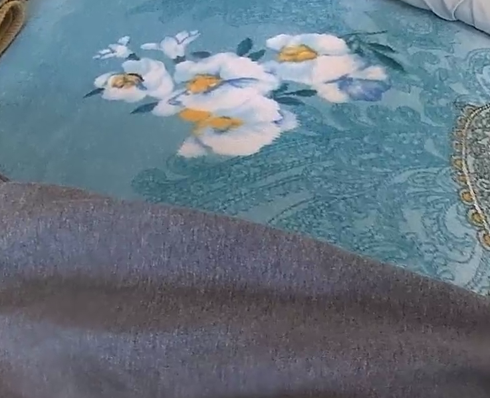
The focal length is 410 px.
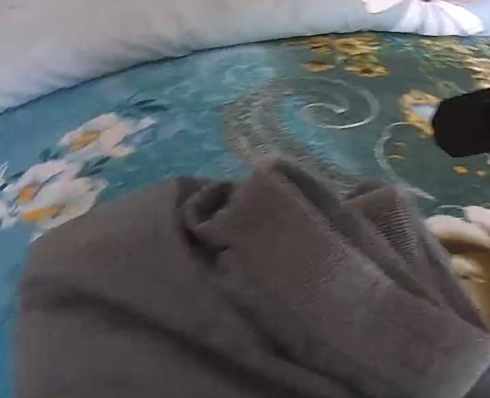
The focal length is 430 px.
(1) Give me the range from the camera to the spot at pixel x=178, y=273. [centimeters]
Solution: about 18.5 centimetres
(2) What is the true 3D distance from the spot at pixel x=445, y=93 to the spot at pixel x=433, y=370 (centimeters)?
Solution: about 34.8 centimetres
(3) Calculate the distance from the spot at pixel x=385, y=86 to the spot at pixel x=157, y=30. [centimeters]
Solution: about 25.4 centimetres
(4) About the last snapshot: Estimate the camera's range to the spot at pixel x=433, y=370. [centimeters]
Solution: about 14.8 centimetres
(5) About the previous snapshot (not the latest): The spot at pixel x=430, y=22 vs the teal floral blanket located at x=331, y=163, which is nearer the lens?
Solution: the teal floral blanket located at x=331, y=163
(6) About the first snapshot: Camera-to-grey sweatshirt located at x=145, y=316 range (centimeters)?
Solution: about 17.5 centimetres
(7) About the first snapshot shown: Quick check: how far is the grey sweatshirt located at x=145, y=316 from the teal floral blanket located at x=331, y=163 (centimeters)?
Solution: about 14.7 centimetres
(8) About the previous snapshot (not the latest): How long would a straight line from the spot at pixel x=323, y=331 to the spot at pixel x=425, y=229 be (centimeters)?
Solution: about 10.1 centimetres
